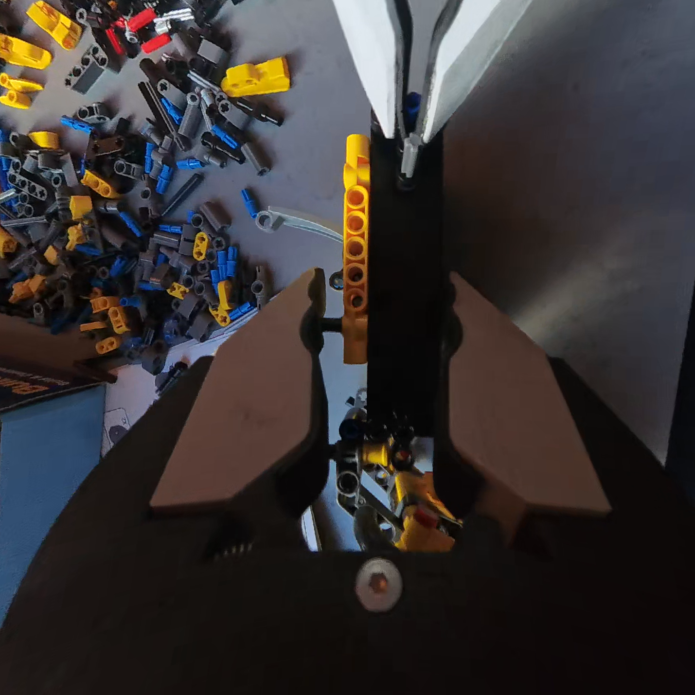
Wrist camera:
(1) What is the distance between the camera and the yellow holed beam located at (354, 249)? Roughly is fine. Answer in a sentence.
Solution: The yellow holed beam located at (354, 249) sits about 13 cm away.
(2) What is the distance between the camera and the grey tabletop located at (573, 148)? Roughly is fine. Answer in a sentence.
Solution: The grey tabletop located at (573, 148) sits about 15 cm away.
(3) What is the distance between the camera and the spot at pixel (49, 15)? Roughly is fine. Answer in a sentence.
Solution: The spot at pixel (49, 15) sits about 22 cm away.
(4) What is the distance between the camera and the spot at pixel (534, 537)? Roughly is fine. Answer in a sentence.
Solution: The spot at pixel (534, 537) sits about 6 cm away.
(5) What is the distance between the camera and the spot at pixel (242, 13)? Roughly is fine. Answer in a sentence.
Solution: The spot at pixel (242, 13) sits about 19 cm away.
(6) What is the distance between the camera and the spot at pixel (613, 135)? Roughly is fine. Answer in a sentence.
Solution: The spot at pixel (613, 135) sits about 15 cm away.
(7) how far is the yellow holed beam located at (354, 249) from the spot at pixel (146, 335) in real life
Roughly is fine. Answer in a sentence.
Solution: They're about 16 cm apart.
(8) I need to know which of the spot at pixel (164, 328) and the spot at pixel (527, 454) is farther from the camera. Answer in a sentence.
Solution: My answer is the spot at pixel (164, 328).
